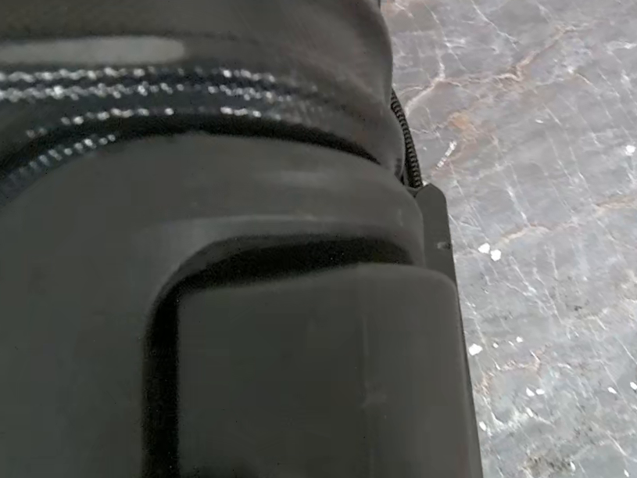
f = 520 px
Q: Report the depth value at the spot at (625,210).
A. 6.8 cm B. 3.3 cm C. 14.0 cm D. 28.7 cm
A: D. 28.7 cm
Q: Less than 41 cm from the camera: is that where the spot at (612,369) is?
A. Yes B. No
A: A. Yes
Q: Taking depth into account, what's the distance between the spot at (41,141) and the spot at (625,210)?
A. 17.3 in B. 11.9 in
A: B. 11.9 in
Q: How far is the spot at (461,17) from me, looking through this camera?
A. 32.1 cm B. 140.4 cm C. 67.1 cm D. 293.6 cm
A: A. 32.1 cm
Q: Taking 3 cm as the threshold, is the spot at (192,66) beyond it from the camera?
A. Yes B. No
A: A. Yes
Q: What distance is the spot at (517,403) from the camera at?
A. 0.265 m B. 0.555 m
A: A. 0.265 m
